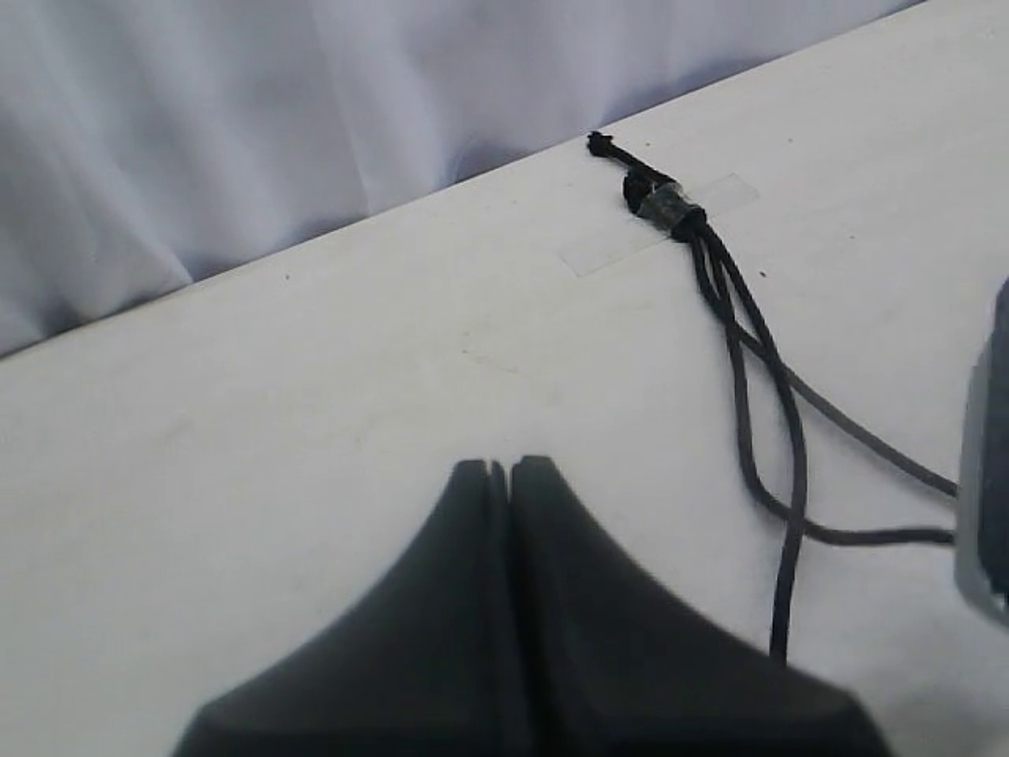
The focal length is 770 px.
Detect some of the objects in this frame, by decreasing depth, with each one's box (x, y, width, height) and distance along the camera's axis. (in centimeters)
- black cable: [588, 132, 369, 529], 52.9 cm
- clear tape: [557, 173, 203, 105], 52.1 cm
- white curtain: [0, 0, 910, 355], 47.9 cm

